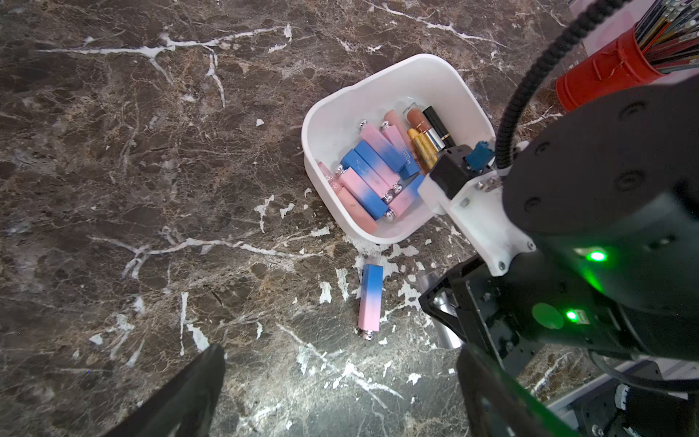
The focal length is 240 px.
gripper-frame vertical shift to the lipstick at (382, 146): up 20 mm
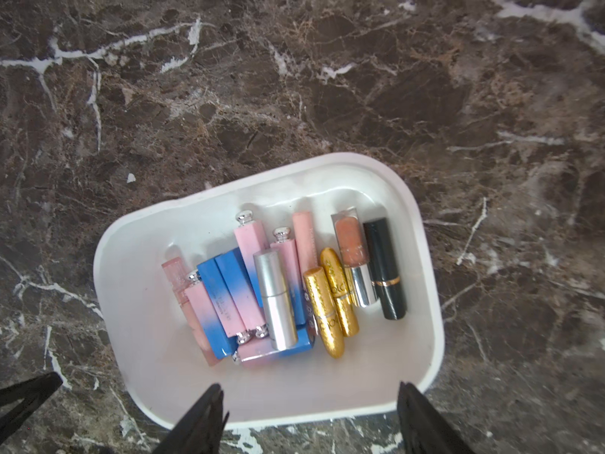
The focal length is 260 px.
gripper-frame vertical shift to the white storage box at (310, 386): down 99 mm
